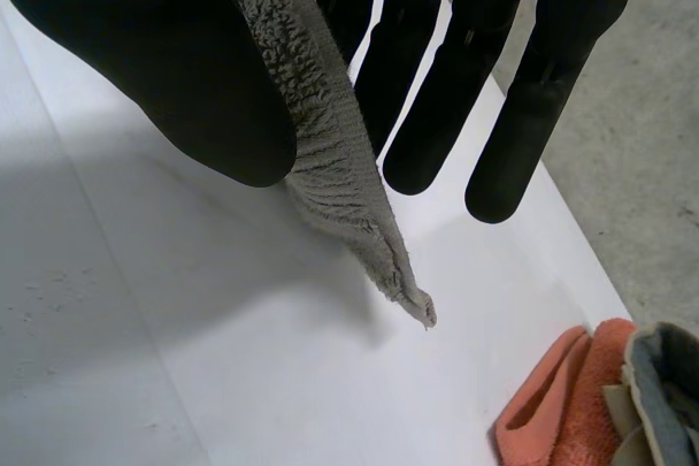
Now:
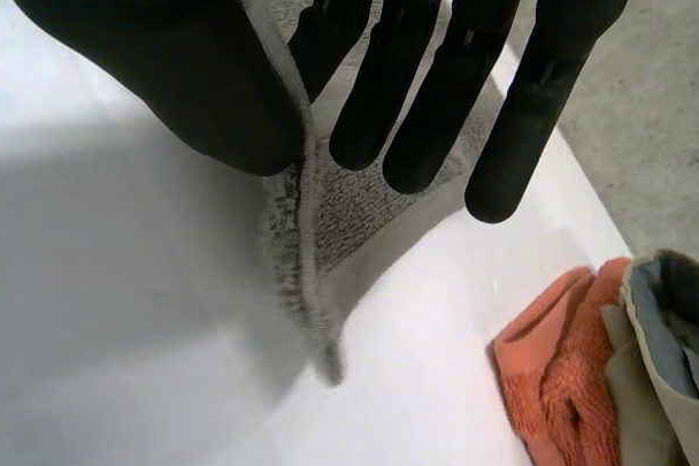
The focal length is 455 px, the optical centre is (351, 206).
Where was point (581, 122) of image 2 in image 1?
[572, 169]
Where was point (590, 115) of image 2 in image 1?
[581, 162]
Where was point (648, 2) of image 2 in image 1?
[639, 55]
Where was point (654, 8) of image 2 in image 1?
[644, 62]
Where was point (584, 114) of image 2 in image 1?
[575, 161]
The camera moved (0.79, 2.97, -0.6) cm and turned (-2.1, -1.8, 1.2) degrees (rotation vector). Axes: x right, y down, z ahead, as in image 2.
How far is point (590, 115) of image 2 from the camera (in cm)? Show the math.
Same point in image 1: (581, 162)
Lens distortion: small
Without the rotation = (581, 162) rotated by (2.1, 1.8, -1.2) degrees = (599, 139)
Shift in y = 139 − 115 = 24 px
Pixels from centre = 139 − 206 = -67 px
Depth = (focal length × move down − pixels from centre × move ahead) ÷ shift = (455 × 2.97 − (-67) × (-0.6)) ÷ 24 = (1351.35 − 40.2) ÷ 24 = 1311.15 ÷ 24 = 54.6 cm
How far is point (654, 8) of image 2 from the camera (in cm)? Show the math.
Same point in image 1: (644, 62)
Lens distortion: small
Without the rotation = (644, 62) rotated by (2.1, 1.8, -1.2) degrees = (665, 34)
Shift in y = 34 − 8 = 26 px
Pixels from centre = 34 − 206 = -172 px
Depth = (focal length × move down − pixels from centre × move ahead) ÷ shift = (455 × 2.97 − (-172) × (-0.6)) ÷ 26 = (1351.35 − 103.2) ÷ 26 = 1248.15 ÷ 26 = 48.0 cm
